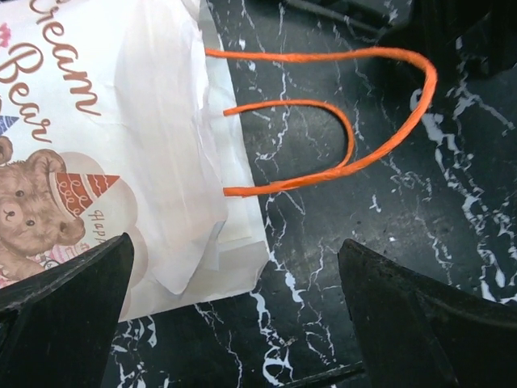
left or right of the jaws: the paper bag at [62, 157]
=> left
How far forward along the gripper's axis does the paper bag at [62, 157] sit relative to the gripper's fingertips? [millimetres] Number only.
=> 63
